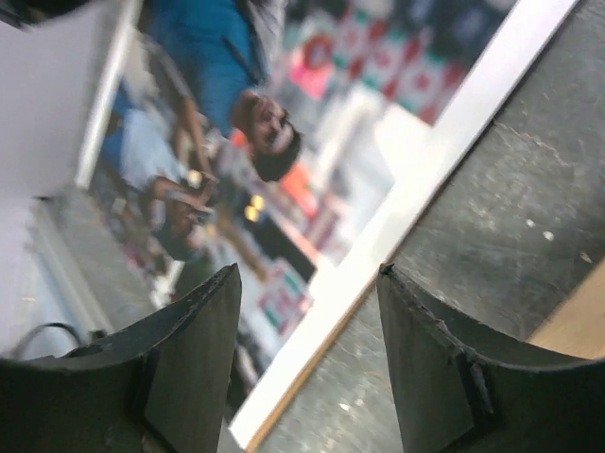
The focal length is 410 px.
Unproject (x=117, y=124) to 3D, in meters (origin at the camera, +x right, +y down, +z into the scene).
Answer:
(-0.157, -0.087, 0.351)

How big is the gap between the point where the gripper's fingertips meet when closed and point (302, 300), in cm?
7.8

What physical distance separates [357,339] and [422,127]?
0.105 meters

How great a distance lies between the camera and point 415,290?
0.374 ft

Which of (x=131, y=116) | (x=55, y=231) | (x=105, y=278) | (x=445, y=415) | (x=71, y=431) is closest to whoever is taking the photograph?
(x=71, y=431)

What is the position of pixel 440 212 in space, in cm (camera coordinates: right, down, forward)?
(5.8, -0.6, 16.9)

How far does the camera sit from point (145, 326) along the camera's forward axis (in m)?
0.091

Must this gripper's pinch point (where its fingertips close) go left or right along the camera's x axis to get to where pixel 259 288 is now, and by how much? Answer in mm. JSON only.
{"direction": "left", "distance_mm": 28}

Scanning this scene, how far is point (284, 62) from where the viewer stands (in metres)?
0.220

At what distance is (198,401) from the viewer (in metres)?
0.095

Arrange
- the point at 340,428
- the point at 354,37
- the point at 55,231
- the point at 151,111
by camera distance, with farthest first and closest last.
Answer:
the point at 55,231, the point at 151,111, the point at 340,428, the point at 354,37

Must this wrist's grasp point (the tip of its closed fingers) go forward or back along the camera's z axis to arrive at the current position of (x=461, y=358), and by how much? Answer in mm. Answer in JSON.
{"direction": "back", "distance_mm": 82}

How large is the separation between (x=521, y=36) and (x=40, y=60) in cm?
46.7

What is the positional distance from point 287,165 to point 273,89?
4.4 centimetres

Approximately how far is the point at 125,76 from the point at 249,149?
0.166 m

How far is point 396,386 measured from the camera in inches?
4.64

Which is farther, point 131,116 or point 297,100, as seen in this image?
point 131,116

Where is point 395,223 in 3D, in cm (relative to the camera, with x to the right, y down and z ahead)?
(4.2, -0.1, 18.3)

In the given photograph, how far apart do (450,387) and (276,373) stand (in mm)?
184

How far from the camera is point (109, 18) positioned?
0.347 meters

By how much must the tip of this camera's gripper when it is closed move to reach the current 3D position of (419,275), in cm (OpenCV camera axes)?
(4.9, 0.4, 2.8)

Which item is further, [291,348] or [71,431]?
[291,348]

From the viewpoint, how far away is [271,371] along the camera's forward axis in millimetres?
244

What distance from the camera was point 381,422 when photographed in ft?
0.644

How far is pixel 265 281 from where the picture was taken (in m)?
0.243

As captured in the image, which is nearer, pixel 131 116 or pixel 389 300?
pixel 389 300

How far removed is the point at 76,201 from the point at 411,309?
1.367 ft
